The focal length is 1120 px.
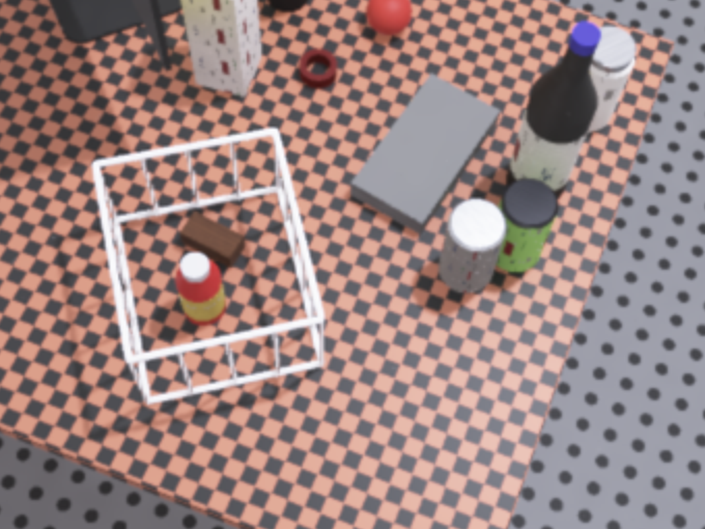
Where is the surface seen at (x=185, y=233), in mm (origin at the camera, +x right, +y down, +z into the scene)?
(-197, -36, 1333)

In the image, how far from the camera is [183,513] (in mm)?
1923

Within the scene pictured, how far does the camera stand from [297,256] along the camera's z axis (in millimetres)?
1349

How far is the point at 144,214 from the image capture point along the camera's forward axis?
136.8 centimetres

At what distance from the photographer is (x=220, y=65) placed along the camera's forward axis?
4.605 ft

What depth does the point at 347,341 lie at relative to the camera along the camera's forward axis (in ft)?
4.302

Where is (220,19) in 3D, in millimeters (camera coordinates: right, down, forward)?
(-153, -284, 1319)

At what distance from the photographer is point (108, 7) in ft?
4.909

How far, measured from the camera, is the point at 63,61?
1.470 metres

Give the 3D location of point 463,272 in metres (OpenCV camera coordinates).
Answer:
(0.128, 0.010, 1.288)

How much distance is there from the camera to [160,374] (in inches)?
50.73

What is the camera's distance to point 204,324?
1313 millimetres

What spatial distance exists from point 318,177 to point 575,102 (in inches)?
13.87
